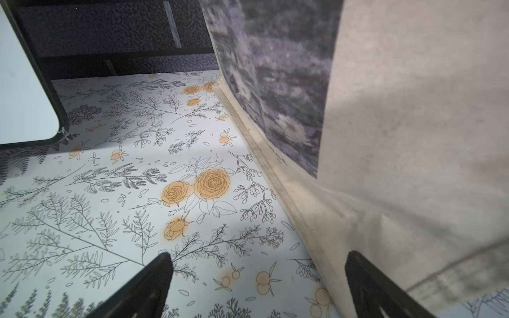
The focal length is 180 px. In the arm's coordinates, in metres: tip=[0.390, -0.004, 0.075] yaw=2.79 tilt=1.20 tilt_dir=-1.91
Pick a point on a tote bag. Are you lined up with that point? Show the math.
Tote bag: at (413, 137)
Spot straight below the gripper: (259, 285)
Offset right in the picture ≈ 0.059 m
Offset up in the picture ≈ 0.025 m
Picture right, in the arm's axes = (cos(yaw), sin(yaw)) = (cos(2.79), sin(2.79)) = (-0.939, 0.344)
Picture up, in the arm's axes = (-sin(yaw), cos(yaw)) = (-0.344, -0.939)
Move = offset right × picture right + offset up × picture up = 0.059 × (-0.939, 0.344) + 0.025 × (-0.344, -0.939) = (-0.064, -0.003) m
Target = tip + move = (0.390, -0.004) + (-0.064, -0.003) = (0.326, -0.007) m
Length of the move = √((-0.064)² + (-0.003)²) = 0.064 m
Lined up (within 0.02 m)? 0.064 ≥ 0.02, so no
